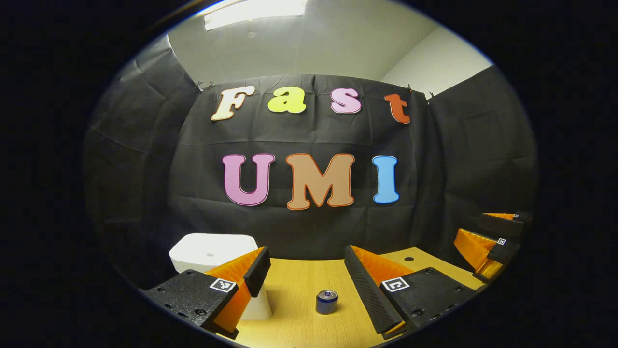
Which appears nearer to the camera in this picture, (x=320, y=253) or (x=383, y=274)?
(x=383, y=274)

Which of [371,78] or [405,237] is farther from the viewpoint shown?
[371,78]

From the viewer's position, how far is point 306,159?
0.705 metres

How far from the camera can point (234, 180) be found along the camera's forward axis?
28.31 inches

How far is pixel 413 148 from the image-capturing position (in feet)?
2.222

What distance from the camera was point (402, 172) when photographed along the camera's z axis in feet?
2.261

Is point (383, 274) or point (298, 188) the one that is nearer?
point (383, 274)

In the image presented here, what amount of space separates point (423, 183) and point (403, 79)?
4.044 ft

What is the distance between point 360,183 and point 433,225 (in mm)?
492

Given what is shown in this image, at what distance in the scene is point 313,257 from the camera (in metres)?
0.704

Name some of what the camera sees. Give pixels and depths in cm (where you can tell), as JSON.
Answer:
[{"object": "wooden table", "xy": [294, 285], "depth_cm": 45.5}, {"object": "small blue pop can", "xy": [327, 301]}, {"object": "white garbage bin", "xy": [212, 252]}]

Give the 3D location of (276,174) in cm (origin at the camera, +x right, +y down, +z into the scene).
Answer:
(-15.4, -0.5, 72.2)

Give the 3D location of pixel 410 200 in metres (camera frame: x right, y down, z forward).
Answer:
(0.518, 0.144, 0.651)

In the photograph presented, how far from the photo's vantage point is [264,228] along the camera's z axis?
0.704 metres

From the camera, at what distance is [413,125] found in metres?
0.695

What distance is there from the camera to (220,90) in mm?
816

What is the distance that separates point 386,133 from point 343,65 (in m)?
1.531

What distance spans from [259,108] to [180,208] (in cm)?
83.8
